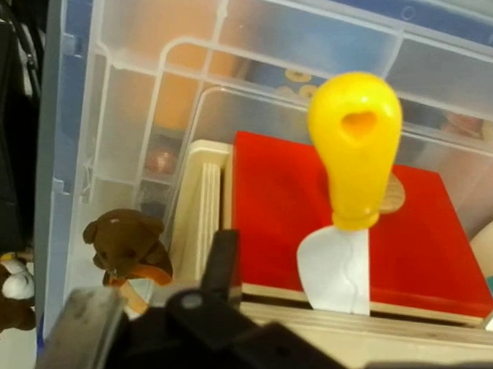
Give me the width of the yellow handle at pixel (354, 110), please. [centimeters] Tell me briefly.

The yellow handle at pixel (354, 110): about 2.3cm.

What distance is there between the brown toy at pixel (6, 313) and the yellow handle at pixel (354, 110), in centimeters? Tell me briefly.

About 45.9cm.

